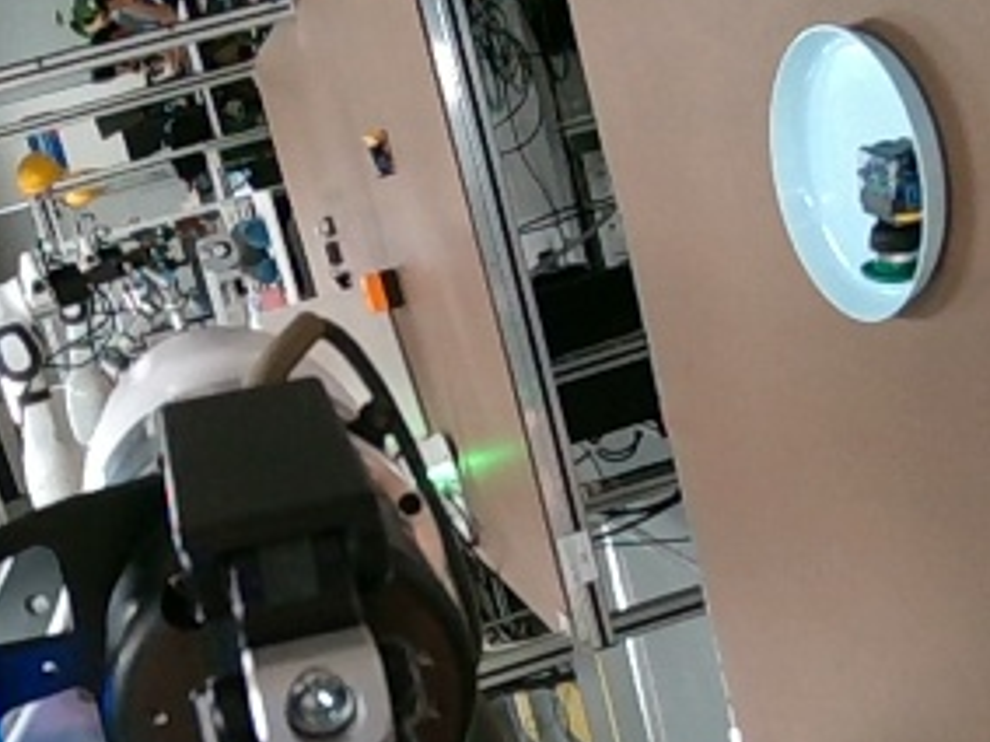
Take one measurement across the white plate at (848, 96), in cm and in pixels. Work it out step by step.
Physical span ≈ 18.4 cm
Opposite edges: (835, 27), (884, 320)
Span in pixels = sqrt((884 - 835)^2 + (320 - 27)^2) = 297 px
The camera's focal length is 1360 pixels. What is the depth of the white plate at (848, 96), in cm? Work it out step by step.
Depth = focal length * physical span / span in pixels = 1360 * 18.4 / 297 = 84.3 cm
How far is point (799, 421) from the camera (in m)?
1.08
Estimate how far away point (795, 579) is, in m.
1.18
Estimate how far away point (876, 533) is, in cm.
100.5
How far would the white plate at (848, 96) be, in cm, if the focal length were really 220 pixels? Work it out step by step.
Depth = focal length * physical span / span in pixels = 220 * 18.4 / 297 = 13.6 cm
